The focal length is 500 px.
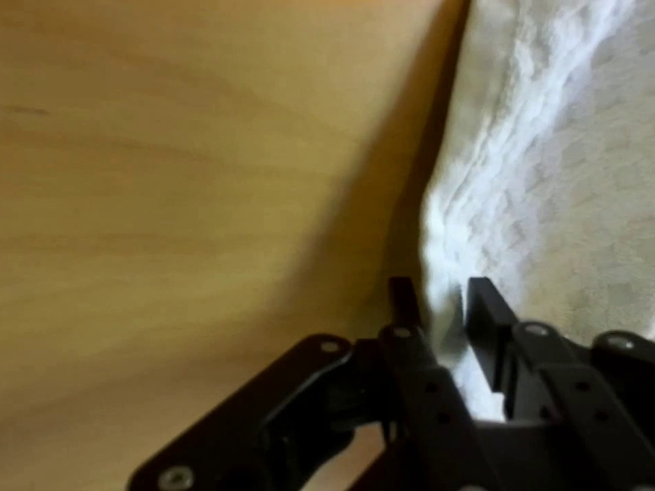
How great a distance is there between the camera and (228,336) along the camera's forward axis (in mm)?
149

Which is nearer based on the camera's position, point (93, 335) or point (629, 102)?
point (93, 335)

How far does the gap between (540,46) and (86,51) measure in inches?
4.72

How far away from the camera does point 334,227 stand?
152mm

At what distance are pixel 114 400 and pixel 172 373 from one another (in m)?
0.02

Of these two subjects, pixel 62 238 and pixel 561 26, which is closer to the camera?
pixel 62 238

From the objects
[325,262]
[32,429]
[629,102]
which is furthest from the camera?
[629,102]

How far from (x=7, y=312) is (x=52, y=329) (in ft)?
0.04

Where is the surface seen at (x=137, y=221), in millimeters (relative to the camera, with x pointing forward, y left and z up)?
(121, 45, 6)

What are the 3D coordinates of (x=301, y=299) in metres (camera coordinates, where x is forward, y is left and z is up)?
(0.158, 0.008, -0.017)

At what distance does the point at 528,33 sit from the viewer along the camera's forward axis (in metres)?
0.14

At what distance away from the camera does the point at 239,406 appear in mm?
100

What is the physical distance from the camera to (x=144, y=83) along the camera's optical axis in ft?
0.36

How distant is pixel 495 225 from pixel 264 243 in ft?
0.32

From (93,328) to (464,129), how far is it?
11.4 cm

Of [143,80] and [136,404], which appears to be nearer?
[143,80]

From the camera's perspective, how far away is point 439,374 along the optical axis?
0.10 metres

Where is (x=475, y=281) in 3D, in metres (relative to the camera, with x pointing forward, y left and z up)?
(0.159, -0.048, -0.012)

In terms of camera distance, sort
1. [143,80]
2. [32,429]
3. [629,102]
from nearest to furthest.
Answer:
[143,80] → [32,429] → [629,102]

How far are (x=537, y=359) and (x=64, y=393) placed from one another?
116mm

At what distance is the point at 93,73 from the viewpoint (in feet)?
0.34

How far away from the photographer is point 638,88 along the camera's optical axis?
0.592ft

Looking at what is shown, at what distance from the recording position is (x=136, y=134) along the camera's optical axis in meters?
0.11
